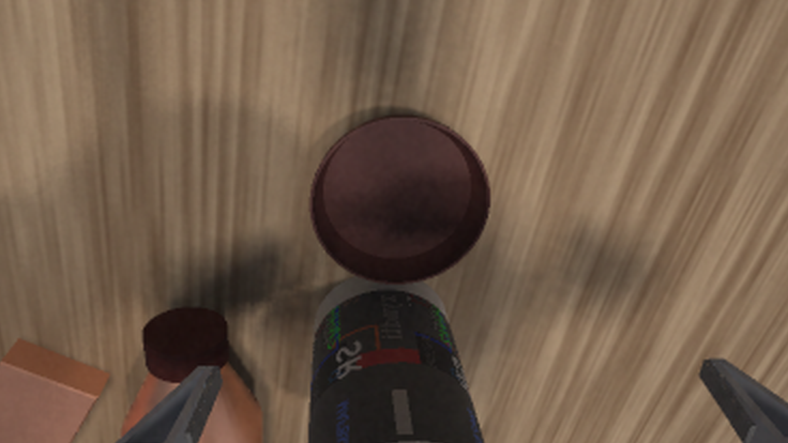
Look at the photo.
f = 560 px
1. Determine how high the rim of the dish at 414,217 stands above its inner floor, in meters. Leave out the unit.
0.013
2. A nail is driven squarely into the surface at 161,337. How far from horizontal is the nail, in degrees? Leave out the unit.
0
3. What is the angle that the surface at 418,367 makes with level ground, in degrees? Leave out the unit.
90
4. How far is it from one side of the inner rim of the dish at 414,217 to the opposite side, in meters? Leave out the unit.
0.064
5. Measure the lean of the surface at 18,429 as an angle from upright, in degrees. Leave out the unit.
90
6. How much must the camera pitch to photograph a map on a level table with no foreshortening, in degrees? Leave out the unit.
26
